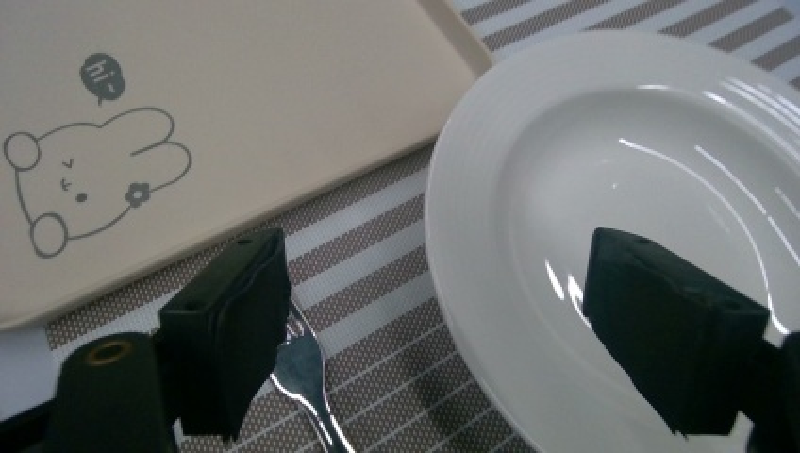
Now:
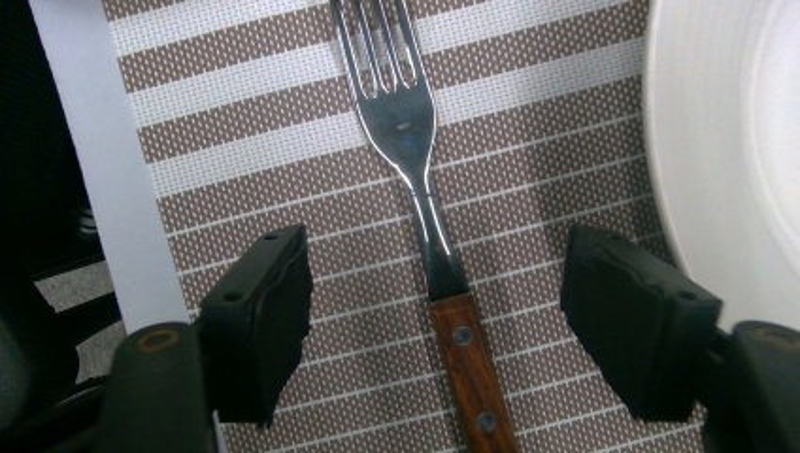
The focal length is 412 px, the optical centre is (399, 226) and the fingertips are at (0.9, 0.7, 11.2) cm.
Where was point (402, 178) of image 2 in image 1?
[307, 407]
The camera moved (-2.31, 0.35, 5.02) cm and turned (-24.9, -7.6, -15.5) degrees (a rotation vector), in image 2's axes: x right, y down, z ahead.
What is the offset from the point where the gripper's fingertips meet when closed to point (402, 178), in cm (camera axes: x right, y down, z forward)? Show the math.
In image 1: (307, 407)
Lens distortion: small
Corrected for the turn = (307, 407) rotated by (24.9, 7.6, 15.5) degrees = (350, 197)
Parallax in x = 350 - 402 = -52 px
Pixels from centre = 350 - 399 = -49 px
Depth = (focal length * move right - pixels from centre * move ahead) / parallax = (412 * (-2.31) - (-49) * 5.02) / (-52) = (-951.72 - (-245.98)) / (-52) = -705.74 / (-52) = 13.6 cm
Right of the camera = (x - centre x) * depth / focal length = (402 - 399) * 13.6 / 412 = 0.1 cm
Down from the camera = (y - centre y) * depth / focal length = (178 - 226) * 13.6 / 412 = -1.6 cm
Offset = (right, down, depth) - fingertips = (0.1, -1.6, 13.6) - (0.9, 0.7, 11.2) = (-0.8, -2.3, 2.4) cm
Between the fingers? no
